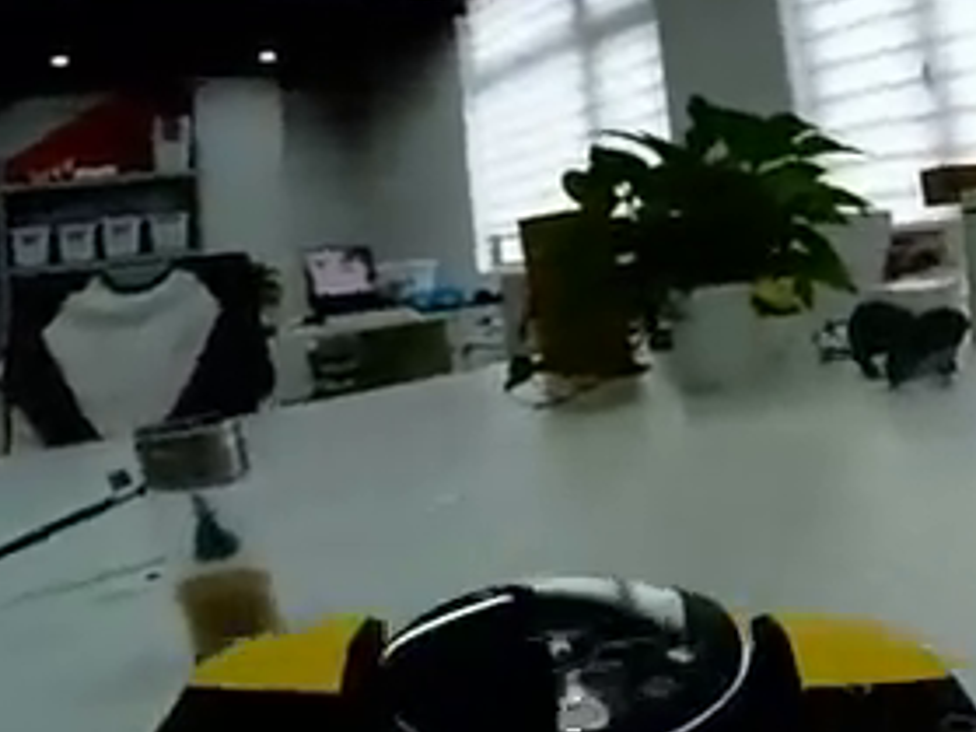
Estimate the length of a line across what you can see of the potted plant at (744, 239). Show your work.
Actual size ≈ 29.9 cm
Opposite edges: (687, 131), (796, 339)
Size in the image = √((796 − 687)² + (339 − 131)²) = 235 px
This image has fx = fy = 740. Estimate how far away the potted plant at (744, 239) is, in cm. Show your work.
Distance = focal length × actual size ÷ size in the image = 740 × 29.9 ÷ 235 = 94.2 cm
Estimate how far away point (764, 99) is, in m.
2.70
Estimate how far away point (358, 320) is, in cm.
313.8
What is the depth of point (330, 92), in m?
5.34
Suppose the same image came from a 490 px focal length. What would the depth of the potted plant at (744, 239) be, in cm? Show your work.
Distance = focal length × actual size ÷ size in the image = 490 × 29.9 ÷ 235 = 62.3 cm
